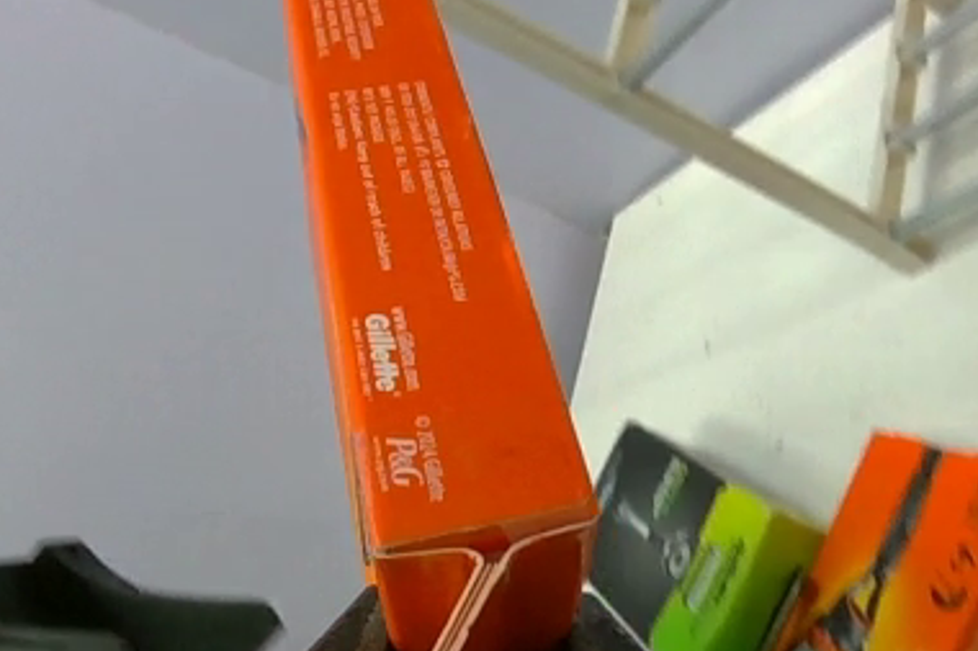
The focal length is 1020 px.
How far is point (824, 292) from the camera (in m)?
0.59
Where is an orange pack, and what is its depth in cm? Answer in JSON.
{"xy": [474, 513], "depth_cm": 10.2}
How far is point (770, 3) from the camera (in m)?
0.66
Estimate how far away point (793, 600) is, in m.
0.48
